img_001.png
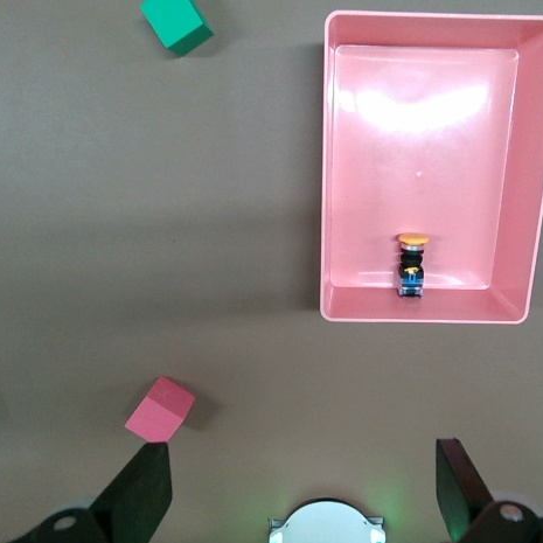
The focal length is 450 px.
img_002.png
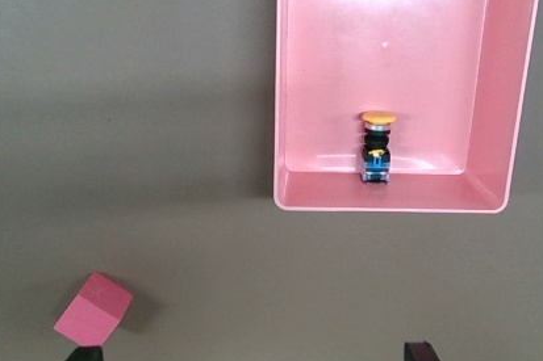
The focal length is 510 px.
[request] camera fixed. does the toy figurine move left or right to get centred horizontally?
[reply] Left
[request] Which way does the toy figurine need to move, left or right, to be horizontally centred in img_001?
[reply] Left
